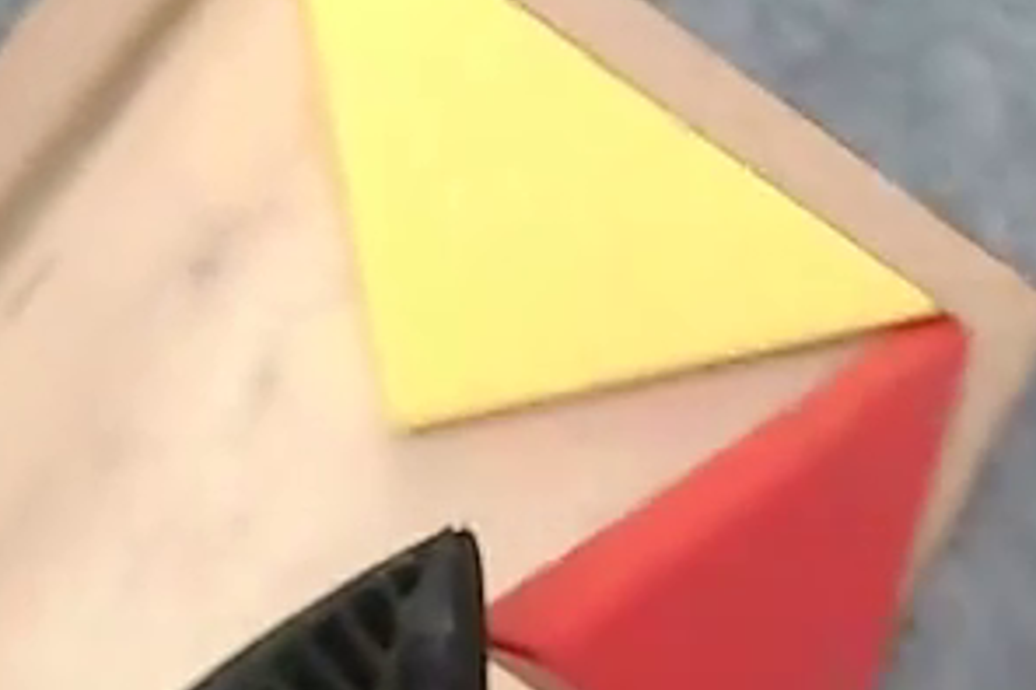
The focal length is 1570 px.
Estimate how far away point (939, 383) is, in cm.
19.0
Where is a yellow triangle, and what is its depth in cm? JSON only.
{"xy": [558, 239], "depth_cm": 18.5}
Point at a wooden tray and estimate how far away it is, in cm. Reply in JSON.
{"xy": [61, 439], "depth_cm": 17.6}
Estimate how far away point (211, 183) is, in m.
0.18
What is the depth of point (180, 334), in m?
0.18
